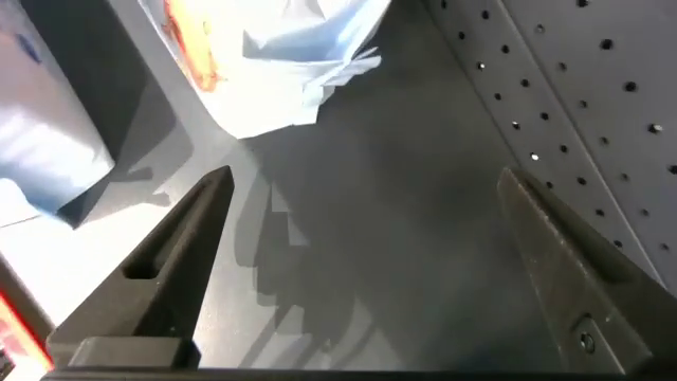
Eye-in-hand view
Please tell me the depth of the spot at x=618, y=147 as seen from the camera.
19.7 cm
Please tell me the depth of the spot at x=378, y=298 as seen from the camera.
22.0 cm
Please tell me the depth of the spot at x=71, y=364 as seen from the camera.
5.9 cm
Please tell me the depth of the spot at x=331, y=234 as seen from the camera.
21.5 cm
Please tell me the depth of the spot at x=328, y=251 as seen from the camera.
21.3 cm
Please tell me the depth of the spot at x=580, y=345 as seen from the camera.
8.1 cm
